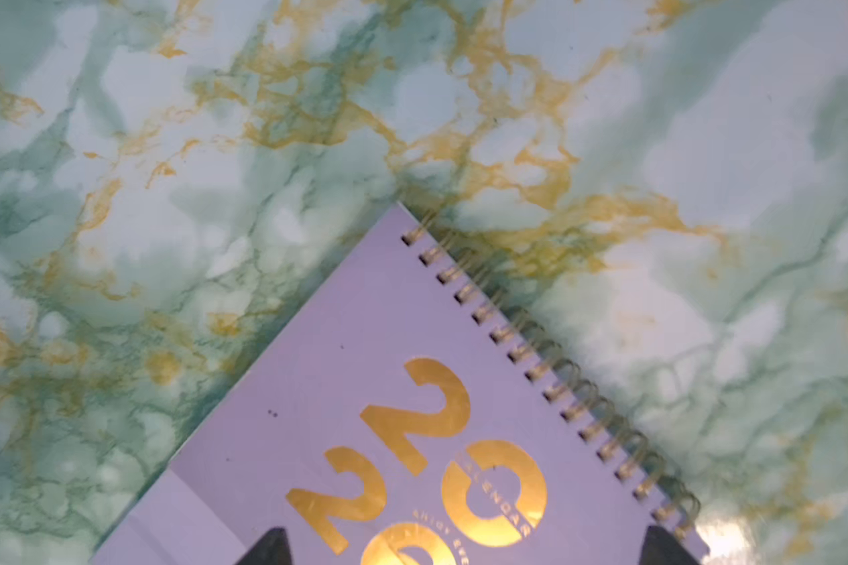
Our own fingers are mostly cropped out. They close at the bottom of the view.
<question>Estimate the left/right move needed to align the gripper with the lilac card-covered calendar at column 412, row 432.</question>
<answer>1.6 centimetres to the left</answer>
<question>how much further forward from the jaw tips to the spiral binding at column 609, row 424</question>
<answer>about 6.1 centimetres</answer>
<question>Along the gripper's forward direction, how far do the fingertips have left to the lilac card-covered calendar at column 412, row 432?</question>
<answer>about 6.3 centimetres</answer>
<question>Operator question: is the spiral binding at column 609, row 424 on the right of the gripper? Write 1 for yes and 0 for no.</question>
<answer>1</answer>
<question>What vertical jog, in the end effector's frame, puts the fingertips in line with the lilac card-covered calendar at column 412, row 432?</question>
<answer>2.6 centimetres down</answer>
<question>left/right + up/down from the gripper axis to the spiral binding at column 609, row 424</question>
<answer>5.4 centimetres to the right, then 2.1 centimetres down</answer>
